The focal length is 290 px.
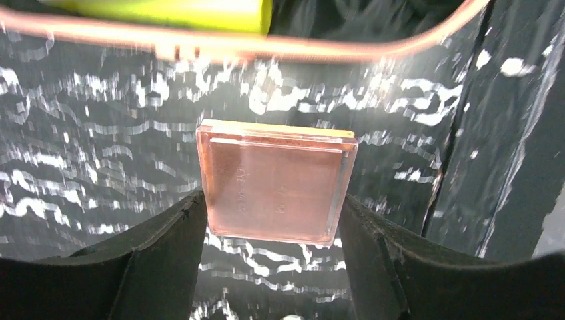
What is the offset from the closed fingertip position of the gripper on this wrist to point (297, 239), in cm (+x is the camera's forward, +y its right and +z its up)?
(0.8, 1.3, -2.4)

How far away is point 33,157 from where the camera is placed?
36.8 cm

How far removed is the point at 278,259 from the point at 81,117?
0.298m

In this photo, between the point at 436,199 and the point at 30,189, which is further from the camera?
the point at 30,189

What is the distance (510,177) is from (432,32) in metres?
0.224

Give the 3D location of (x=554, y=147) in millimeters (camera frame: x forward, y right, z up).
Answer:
(291, 284, 16)

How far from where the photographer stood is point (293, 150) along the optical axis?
12.4 cm

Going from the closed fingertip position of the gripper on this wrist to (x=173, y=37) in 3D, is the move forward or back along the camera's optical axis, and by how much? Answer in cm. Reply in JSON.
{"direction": "forward", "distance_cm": 4.7}

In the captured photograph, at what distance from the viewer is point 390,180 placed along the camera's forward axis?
0.323 m

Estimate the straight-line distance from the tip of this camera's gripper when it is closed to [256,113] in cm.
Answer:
18.4

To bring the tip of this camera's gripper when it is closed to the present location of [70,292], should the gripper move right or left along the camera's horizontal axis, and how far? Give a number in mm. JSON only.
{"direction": "left", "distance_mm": 34}

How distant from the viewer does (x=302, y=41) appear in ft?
0.905

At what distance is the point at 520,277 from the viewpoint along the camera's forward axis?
41 millimetres

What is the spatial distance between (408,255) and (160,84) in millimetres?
317

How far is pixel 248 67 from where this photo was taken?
0.303 m

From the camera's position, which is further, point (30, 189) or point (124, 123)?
point (30, 189)

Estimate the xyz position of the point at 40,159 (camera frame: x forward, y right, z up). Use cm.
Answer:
(36.8, -30.6, 0.4)

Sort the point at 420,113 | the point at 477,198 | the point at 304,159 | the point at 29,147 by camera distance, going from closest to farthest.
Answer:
the point at 304,159
the point at 420,113
the point at 477,198
the point at 29,147

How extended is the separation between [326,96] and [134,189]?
26.1 cm

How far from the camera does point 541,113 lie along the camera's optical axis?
284 mm

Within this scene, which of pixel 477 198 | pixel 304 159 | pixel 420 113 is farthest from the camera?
pixel 477 198

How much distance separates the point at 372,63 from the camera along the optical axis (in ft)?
0.947

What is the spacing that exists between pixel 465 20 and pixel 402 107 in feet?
0.428

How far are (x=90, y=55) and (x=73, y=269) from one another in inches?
13.80

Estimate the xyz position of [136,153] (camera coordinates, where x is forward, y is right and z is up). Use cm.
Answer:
(34.8, -17.0, 1.2)

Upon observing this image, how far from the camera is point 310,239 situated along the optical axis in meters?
0.156

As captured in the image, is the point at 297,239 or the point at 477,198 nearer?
the point at 297,239
